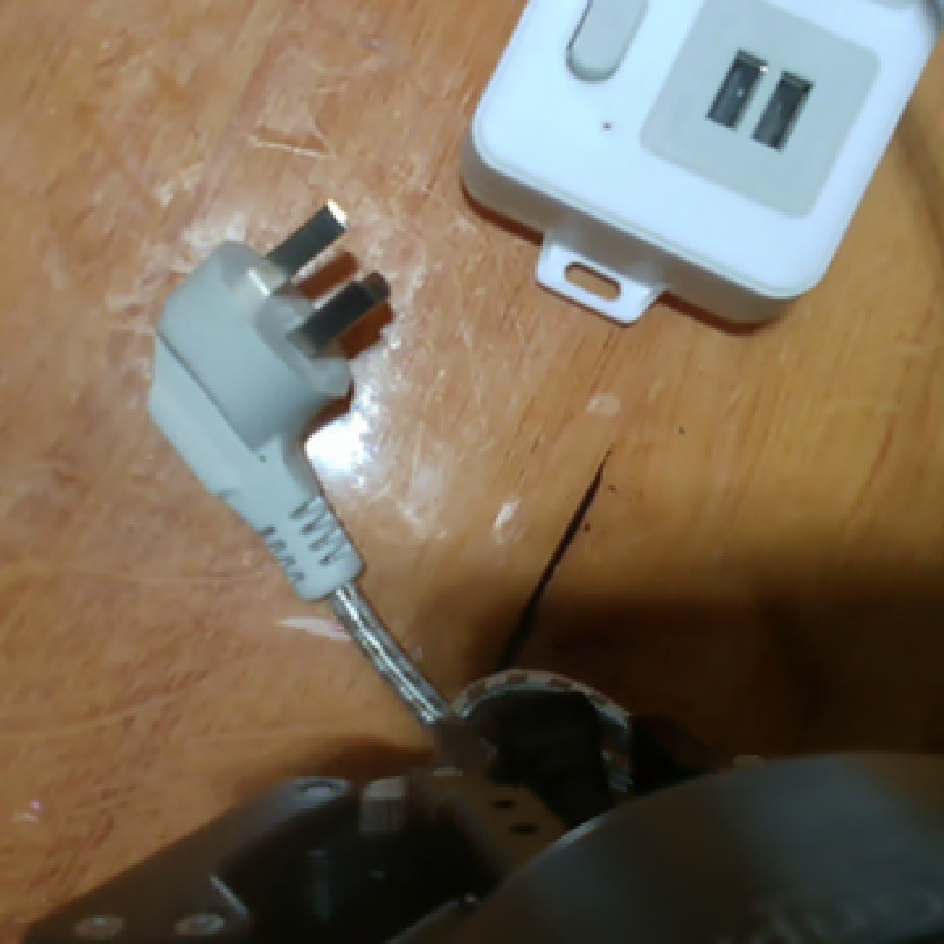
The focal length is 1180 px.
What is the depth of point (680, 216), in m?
0.21
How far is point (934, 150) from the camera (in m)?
0.24
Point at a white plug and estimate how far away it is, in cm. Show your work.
Location: (247, 363)
Endpoints: (154, 386), (331, 403)
Span in pixels = √((331 − 154)² + (403 − 386)²) = 178 px
Actual span ≈ 3.3 cm
Distance from the camera = focal length × actual span / span in pixels = 1180 × 3.3 / 178 = 21.9 cm
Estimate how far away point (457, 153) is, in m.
0.25
